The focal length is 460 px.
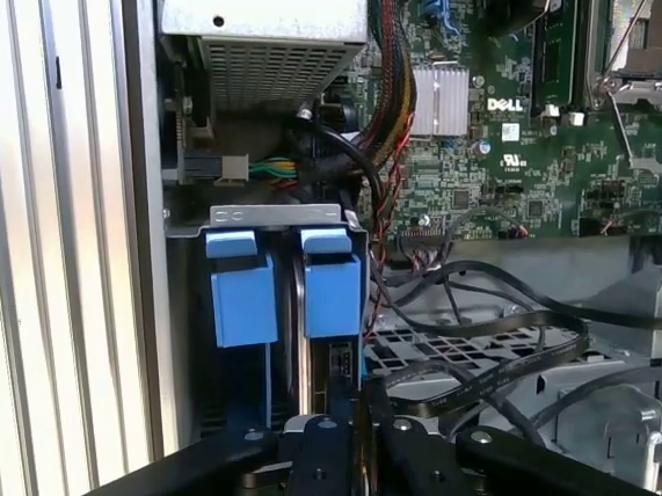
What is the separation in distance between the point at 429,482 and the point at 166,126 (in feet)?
0.437

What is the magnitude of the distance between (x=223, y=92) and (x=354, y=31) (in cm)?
8.7

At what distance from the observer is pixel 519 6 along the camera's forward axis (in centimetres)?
25.0

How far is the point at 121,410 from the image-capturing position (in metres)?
0.299

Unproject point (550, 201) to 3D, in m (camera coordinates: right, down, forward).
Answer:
(0.157, -0.034, 0.334)

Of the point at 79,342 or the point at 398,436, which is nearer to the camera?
the point at 398,436

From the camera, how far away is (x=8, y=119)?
266 mm

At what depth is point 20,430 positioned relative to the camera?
28.5 centimetres

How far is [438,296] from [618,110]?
18.6 centimetres

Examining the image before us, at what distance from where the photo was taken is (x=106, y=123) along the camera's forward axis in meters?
0.281

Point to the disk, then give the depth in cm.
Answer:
[299, 341], 16.8 cm

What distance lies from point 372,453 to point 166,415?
73 mm

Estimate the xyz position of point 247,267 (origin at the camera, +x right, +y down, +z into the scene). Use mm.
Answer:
(-28, 7, 155)

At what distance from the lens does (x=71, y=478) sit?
0.296m

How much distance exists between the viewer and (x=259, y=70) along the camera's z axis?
173 millimetres

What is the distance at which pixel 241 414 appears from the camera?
9.24 inches

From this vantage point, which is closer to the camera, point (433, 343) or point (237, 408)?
point (237, 408)

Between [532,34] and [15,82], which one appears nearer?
[15,82]
